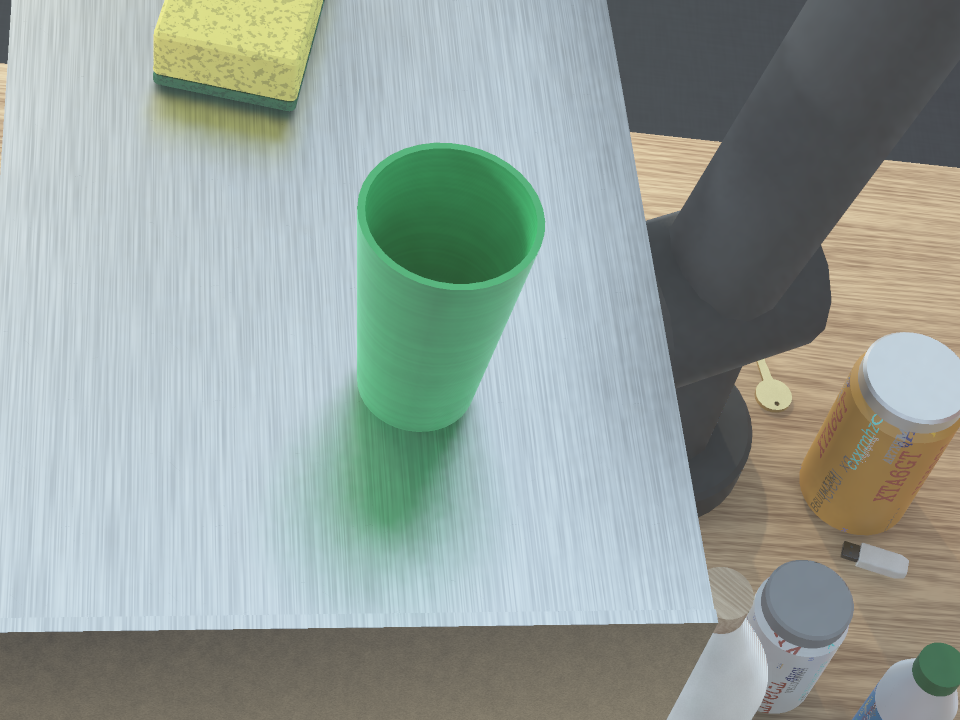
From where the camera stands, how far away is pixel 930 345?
4.273 ft

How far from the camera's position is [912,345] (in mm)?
1300

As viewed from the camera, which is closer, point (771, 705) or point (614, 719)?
point (614, 719)

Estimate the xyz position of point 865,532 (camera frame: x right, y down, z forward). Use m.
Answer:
(0.274, 0.123, 1.374)

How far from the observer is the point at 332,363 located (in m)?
0.835

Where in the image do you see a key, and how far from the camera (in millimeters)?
[771, 391], 1442 millimeters

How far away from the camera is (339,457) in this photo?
2.653 feet

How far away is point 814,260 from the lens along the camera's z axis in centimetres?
122.2

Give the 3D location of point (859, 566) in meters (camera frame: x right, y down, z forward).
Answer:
(0.268, 0.146, 1.366)

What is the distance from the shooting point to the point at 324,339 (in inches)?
33.15

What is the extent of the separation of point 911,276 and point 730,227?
45.0 cm

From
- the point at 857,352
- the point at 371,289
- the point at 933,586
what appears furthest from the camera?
the point at 857,352

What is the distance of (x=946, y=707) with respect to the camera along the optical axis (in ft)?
3.894

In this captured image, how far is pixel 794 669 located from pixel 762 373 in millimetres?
288

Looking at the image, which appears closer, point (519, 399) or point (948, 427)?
point (519, 399)

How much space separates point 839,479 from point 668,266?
244mm

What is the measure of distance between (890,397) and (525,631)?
559mm

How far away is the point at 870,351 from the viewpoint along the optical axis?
4.238 ft

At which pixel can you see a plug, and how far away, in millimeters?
[876, 559], 1362 millimeters
